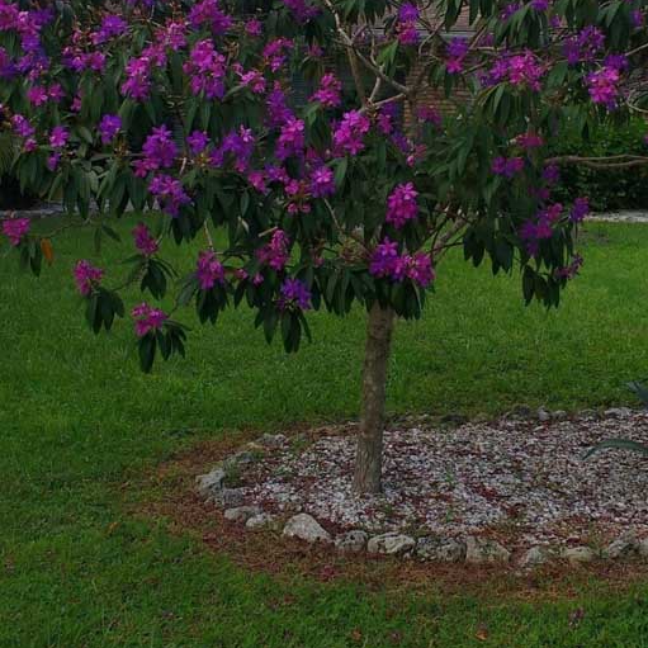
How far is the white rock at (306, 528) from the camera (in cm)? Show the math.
Endpoints: (283, 527), (331, 538)
Physical span ≈ 20.3 cm
Span in the image = √((331 - 283)² + (538 - 527)²) = 49 px
Focal length ≈ 1020 px
Depth = focal length × physical span / span in the image = 1020 × 20.3 / 49 = 422.6 cm
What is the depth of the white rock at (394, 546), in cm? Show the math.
Endpoints: (367, 544), (415, 544)
Physical span ≈ 19.3 cm
Span in the image = 415 - 367 = 48 px
Depth = focal length × physical span / span in the image = 1020 × 19.3 / 48 = 410.1 cm
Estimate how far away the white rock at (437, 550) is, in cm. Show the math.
Endpoints: (415, 549), (465, 551)
Physical span ≈ 19.9 cm
Span in the image = √((465 - 415)² + (551 - 549)²) = 50 px
Depth = focal length × physical span / span in the image = 1020 × 19.9 / 50 = 406.0 cm
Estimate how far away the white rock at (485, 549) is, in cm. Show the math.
Endpoints: (465, 550), (510, 552)
Physical span ≈ 17.8 cm
Span in the image = √((510 - 465)² + (552 - 550)²) = 45 px
Depth = focal length × physical span / span in the image = 1020 × 17.8 / 45 = 403.5 cm
